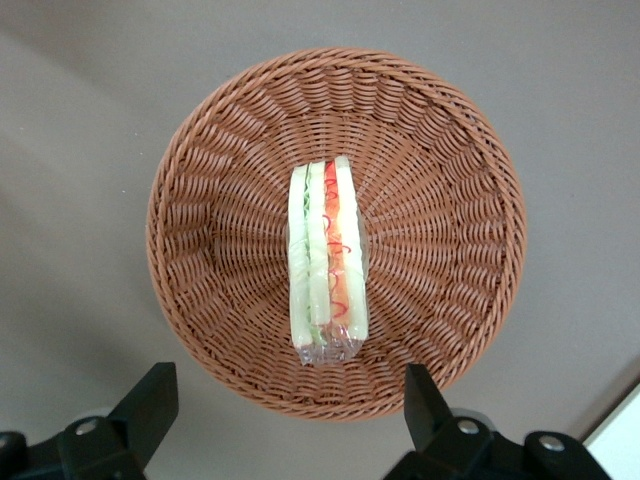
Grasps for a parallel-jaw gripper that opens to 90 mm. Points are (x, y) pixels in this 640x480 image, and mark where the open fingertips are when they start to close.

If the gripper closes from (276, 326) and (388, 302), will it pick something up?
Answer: Yes

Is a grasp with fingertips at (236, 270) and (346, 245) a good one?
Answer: No

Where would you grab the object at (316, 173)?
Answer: [[272, 298], [385, 272]]

